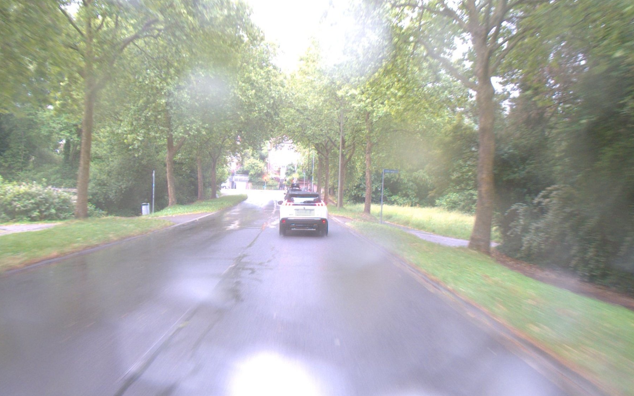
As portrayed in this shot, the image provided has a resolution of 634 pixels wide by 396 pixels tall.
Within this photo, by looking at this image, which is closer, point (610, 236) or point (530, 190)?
point (610, 236)

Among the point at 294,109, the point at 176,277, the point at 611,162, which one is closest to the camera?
the point at 176,277

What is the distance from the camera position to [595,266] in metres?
19.5

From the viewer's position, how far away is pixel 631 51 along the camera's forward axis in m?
14.6

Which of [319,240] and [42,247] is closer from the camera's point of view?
[42,247]

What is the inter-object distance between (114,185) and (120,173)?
1.11m

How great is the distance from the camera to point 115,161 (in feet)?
150

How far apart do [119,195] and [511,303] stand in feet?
142

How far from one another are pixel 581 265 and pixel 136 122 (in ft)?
98.0

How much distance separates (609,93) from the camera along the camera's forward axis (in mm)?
15716

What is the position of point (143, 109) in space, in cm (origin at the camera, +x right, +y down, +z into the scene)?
(-1311, -640, 4327)

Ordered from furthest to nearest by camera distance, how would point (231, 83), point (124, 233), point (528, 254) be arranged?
point (231, 83) → point (528, 254) → point (124, 233)

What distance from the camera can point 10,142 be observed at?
221 ft

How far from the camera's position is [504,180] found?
28483 millimetres

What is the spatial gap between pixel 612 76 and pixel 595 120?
4.86 ft

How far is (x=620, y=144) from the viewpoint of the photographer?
1514 cm

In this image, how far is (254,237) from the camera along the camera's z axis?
1890 cm

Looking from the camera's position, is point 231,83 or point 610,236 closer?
point 610,236

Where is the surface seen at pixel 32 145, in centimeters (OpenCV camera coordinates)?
(-3113, -548, 6295)

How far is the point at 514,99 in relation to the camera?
88.6 ft

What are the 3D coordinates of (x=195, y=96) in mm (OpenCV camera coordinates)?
(-8271, -6560, 38936)

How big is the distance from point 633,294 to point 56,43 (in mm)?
17800

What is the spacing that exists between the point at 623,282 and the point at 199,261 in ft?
41.8
